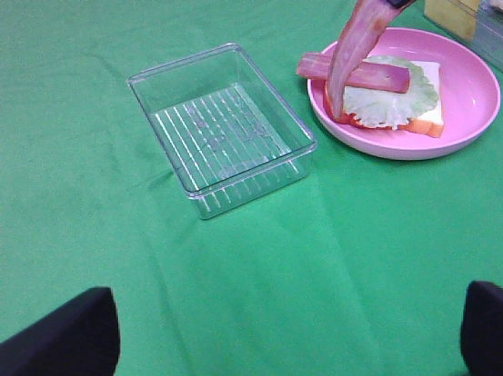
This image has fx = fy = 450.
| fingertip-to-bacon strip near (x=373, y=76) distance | 16.8 inches |
